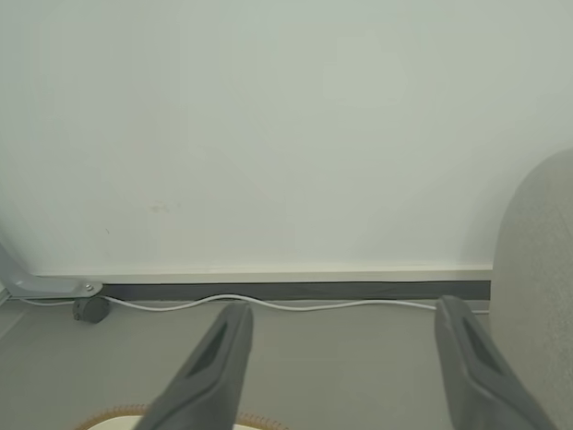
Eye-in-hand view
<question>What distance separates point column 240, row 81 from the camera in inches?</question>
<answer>26.8 inches</answer>
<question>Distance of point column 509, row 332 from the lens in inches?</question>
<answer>15.9 inches</answer>
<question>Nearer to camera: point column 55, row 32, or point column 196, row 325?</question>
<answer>Point column 55, row 32</answer>
